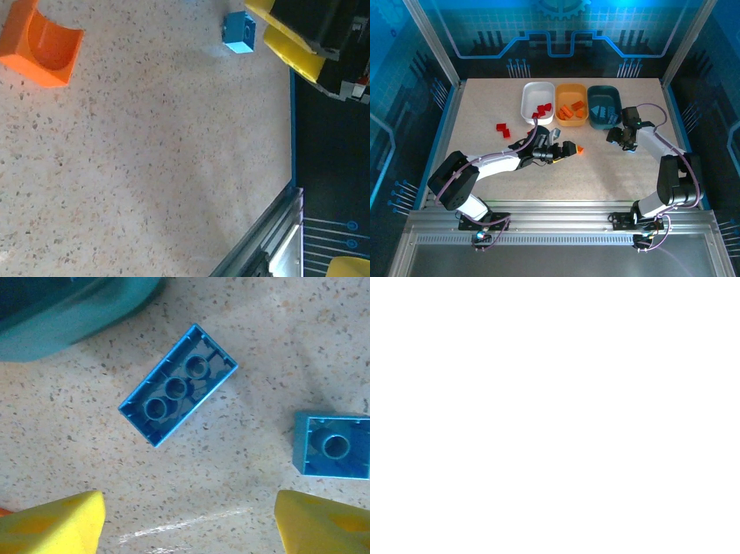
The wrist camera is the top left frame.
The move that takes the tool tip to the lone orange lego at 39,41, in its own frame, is 6 centimetres to the left, 4 centimetres up and 10 centimetres forward.
